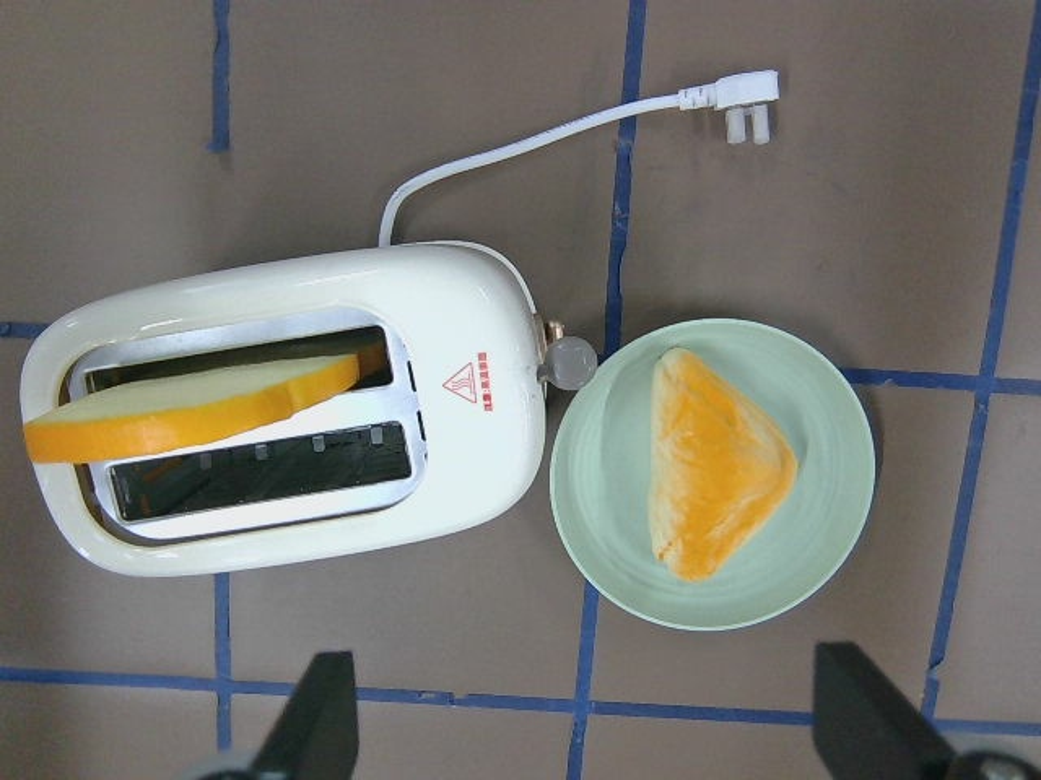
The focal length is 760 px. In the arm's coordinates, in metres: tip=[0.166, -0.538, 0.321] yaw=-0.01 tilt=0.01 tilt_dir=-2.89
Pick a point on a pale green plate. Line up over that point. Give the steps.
Pale green plate: pixel (602, 450)
Spot straight below the gripper: (547, 423)
Gap right in the picture ≈ 0.034 m
Gap up in the picture ≈ -0.018 m
Picture right, in the arm's axes = (cos(yaw), sin(yaw)) = (cos(-0.01), sin(-0.01)) = (1.000, -0.010)
Picture up, in the arm's axes = (-sin(yaw), cos(yaw)) = (0.010, 1.000)
Move = gap right × picture right + gap up × picture up = 0.034 × (1.000, -0.010) + (-0.018) × (0.010, 1.000) = (0.034, -0.018) m
Target = tip + move = (0.166, -0.538) + (0.034, -0.018) = (0.200, -0.556) m
Length of the move = √(0.034² + (-0.018)²) = 0.038 m
Already lined up (within 0.02 m)? 0.038 ≥ 0.02, so no
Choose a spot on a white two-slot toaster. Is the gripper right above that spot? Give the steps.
White two-slot toaster: pixel (420, 454)
Spot straight below the gripper: (547, 423)
Gap right in the picture ≈ -0.058 m
Gap up in the picture ≈ 0.012 m (measured in the arm's xy plane; from this camera angle, the point appears below the landing spot)
Picture right, in the arm's axes = (cos(yaw), sin(yaw)) = (cos(-0.01), sin(-0.01)) = (1.000, -0.010)
Picture up, in the arm's axes = (-sin(yaw), cos(yaw)) = (0.010, 1.000)
Move = gap right × picture right + gap up × picture up = -0.058 × (1.000, -0.010) + 0.012 × (0.010, 1.000) = (-0.058, 0.013) m
Target = tip + move = (0.166, -0.538) + (-0.058, 0.013) = (0.108, -0.525) m
Length of the move = √((-0.058)² + 0.013²) = 0.059 m
Lined up (within 0.02 m)? 0.059 ≥ 0.02, so no
